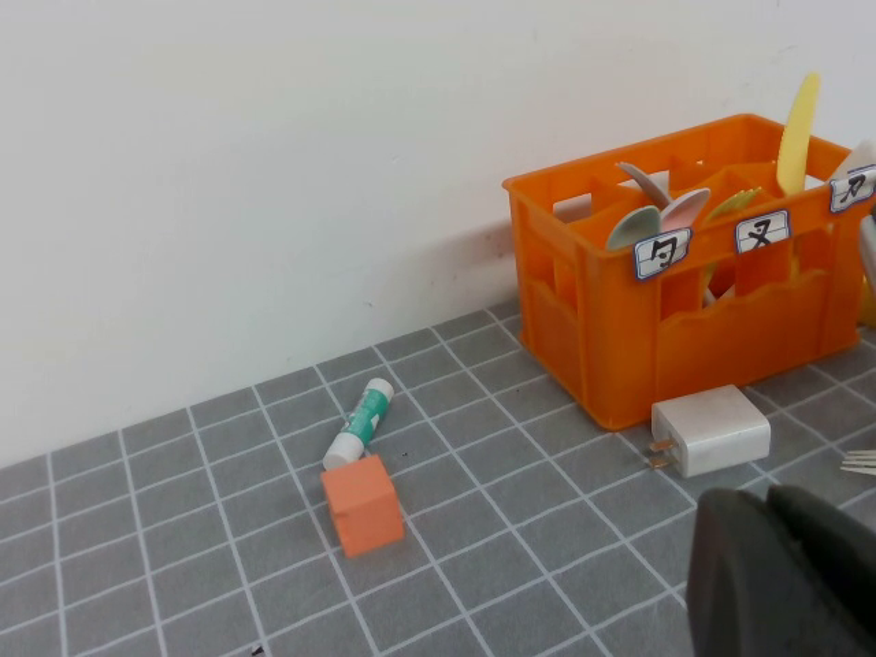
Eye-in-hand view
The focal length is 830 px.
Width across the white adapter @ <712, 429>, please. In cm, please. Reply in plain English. The white adapter @ <712, 429> is roughly 6.6 cm across.
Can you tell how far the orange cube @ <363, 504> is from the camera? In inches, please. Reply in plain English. The orange cube @ <363, 504> appears at a camera distance of 18.1 in.
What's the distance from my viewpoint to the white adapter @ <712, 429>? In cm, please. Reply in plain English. The white adapter @ <712, 429> has a depth from the camera of 48.7 cm.
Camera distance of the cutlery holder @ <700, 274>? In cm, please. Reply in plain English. In this image, the depth of the cutlery holder @ <700, 274> is roughly 51.0 cm.
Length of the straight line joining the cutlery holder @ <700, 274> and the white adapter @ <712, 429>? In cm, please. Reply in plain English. The cutlery holder @ <700, 274> and the white adapter @ <712, 429> are 9.5 cm apart.
